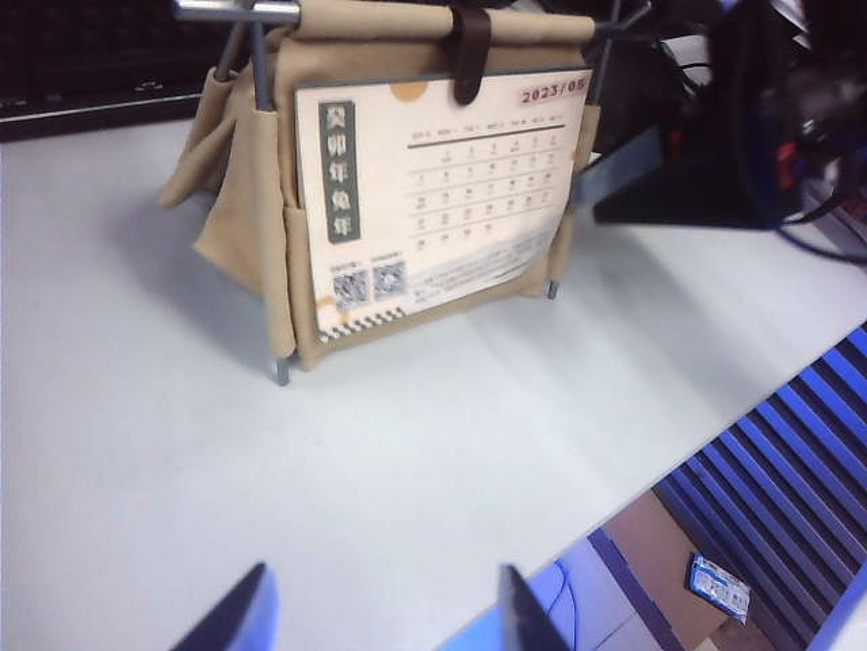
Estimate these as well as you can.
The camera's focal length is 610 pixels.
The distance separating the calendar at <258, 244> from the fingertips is 18.7cm.
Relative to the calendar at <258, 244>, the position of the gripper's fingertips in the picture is lower.
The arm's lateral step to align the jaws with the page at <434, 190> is 0.2cm to the right.
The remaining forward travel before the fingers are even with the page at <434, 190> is 20.9cm.
